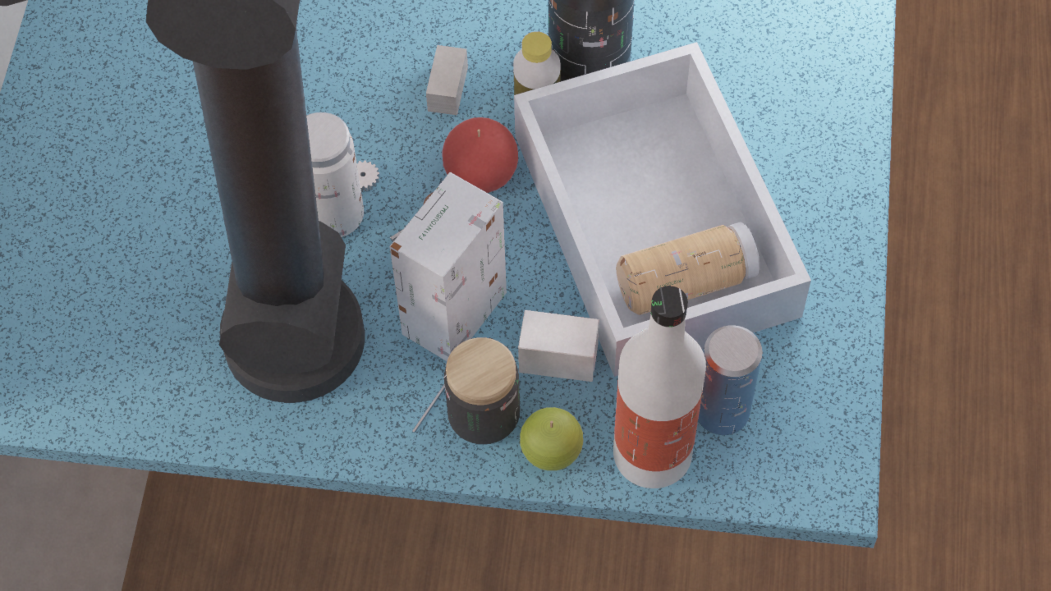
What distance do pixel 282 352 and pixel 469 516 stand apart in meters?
1.052

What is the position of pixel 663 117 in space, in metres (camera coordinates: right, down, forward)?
(0.146, -0.188, 2.050)

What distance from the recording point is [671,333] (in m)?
1.622

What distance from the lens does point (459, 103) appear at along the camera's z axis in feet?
6.763

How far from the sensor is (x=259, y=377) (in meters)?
1.871

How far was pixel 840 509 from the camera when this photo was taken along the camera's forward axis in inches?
72.28

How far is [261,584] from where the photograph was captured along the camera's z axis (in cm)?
278.4

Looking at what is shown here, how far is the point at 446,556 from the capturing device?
2.801 m

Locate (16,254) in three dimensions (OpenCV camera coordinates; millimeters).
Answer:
(-520, -42, 1981)

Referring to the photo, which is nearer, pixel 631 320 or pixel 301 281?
pixel 301 281

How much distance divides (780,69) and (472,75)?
1.084 ft

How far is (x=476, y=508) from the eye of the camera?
2837 mm

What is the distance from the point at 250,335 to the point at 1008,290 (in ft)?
5.149

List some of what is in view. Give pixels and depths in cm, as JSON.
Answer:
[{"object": "box", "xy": [558, 345], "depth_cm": 186.3}]

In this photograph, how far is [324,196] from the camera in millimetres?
1908

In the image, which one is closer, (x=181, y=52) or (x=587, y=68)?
(x=181, y=52)

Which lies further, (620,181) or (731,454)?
(620,181)

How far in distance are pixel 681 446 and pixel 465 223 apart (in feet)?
0.933
